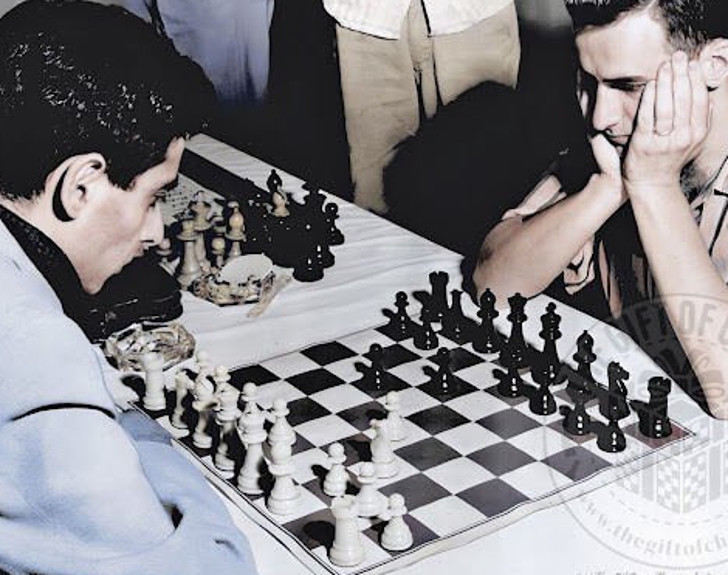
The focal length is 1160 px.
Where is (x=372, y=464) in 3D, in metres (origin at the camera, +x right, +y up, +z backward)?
(0.01, -0.27, -1.76)

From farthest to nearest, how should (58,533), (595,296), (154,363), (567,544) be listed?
(595,296)
(154,363)
(567,544)
(58,533)

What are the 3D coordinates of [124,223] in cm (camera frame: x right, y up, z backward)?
(-34, 9, -163)

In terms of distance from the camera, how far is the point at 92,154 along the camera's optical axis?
1.56 meters

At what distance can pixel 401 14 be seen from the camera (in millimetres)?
2912

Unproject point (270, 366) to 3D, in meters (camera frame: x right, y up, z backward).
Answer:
(-0.18, -0.15, -2.23)

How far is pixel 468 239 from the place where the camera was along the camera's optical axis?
9.34 feet

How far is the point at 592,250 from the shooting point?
2.50 m

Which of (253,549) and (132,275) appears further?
(132,275)

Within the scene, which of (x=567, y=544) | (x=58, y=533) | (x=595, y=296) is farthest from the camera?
(x=595, y=296)

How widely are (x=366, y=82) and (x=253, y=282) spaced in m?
0.80

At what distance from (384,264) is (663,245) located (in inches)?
28.0

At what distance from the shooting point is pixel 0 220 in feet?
4.73

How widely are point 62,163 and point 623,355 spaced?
115cm

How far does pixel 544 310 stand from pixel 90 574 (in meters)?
1.30

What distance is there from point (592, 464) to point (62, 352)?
91cm

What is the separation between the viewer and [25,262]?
1.45 m

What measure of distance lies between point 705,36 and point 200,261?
1.25 m

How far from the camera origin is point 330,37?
3120mm

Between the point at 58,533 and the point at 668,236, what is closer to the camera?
the point at 58,533

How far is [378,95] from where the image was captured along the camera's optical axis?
3.06 metres

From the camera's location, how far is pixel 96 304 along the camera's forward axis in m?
2.24
